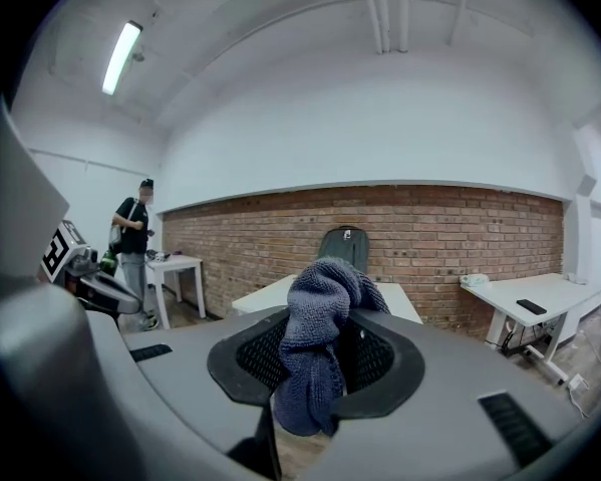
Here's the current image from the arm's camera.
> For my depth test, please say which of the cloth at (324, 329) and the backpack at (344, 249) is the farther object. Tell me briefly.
That would be the backpack.
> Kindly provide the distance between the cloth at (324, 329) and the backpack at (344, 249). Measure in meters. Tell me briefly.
About 0.811m.
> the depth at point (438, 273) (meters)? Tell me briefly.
The camera is 0.756m from point (438, 273).
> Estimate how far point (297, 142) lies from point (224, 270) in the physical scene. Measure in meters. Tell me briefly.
Estimated: 1.435m.
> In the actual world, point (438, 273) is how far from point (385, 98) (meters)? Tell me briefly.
Close to 1.275m.
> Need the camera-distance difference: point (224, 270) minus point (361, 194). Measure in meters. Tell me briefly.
It's 0.593m farther away.
